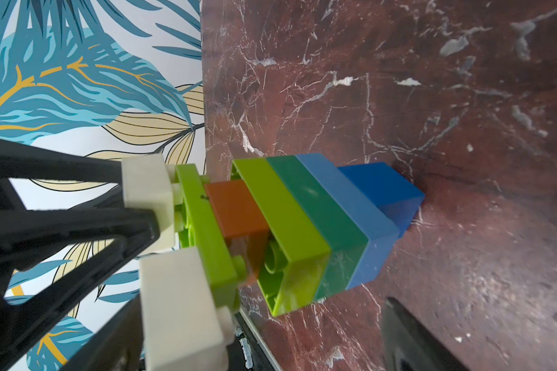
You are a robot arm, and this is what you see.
the orange brick at (236, 206) offset left or right of the gripper	Left: 1 cm.
sideways and up-down fingertip shift to the top lime brick at (202, 227)	Left: 2 cm / up: 2 cm.
forward reach from the gripper tips to the top lime brick at (202, 227)	2 cm.
fingertip approach offset of the orange brick at (236, 206)	3 cm.
